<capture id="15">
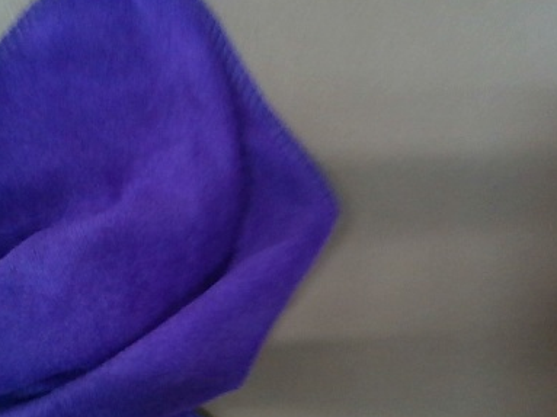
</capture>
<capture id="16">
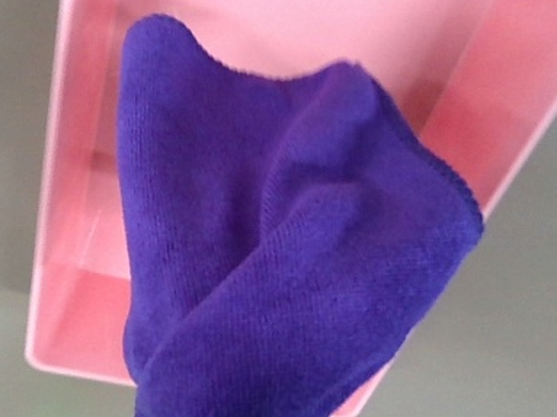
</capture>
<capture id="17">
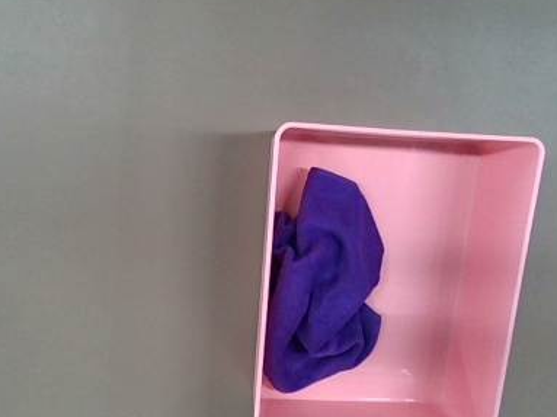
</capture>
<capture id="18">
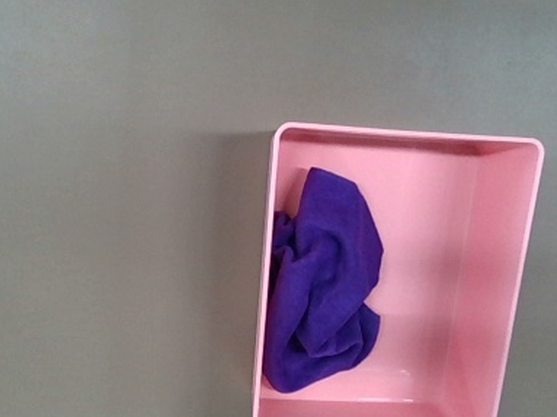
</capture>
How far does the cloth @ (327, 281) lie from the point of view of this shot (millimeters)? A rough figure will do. around 579 millimeters
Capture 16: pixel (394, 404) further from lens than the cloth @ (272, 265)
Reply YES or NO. YES
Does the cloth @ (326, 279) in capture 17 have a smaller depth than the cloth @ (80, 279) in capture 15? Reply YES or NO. NO
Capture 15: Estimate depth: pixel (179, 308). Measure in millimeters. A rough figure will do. around 208 millimeters
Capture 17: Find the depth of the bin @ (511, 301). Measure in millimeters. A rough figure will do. around 543 millimeters
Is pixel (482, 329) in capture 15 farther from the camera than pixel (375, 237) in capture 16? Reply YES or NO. YES
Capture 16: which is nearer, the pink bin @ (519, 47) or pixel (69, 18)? pixel (69, 18)
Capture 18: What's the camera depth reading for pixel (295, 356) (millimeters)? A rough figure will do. around 602 millimeters
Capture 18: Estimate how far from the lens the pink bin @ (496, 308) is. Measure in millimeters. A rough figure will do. around 565 millimeters
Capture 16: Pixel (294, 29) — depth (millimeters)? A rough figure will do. around 351 millimeters
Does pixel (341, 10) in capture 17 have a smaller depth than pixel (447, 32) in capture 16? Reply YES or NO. NO
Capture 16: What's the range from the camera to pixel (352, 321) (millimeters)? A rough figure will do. around 126 millimeters
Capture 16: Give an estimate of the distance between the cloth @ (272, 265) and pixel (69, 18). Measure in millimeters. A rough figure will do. around 178 millimeters
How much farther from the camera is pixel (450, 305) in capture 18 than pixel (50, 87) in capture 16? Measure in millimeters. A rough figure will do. 281 millimeters
